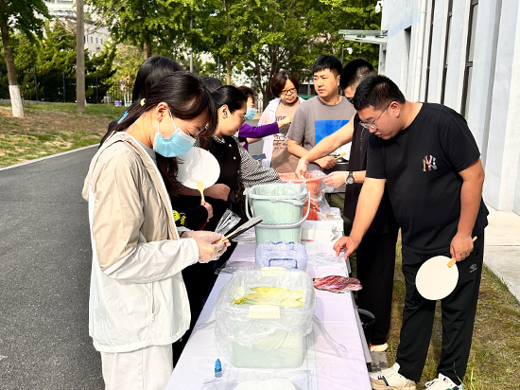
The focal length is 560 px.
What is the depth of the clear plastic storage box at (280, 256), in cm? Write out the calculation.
Edge pixels: (255, 255), (307, 257)
True size ≈ 26.8 cm
Size in pixels = √((307 - 255)² + (257 - 255)²) = 52 px
Distance from the camera = focal length × true size / size in pixels = 560 × 26.8 / 52 = 288.6 cm
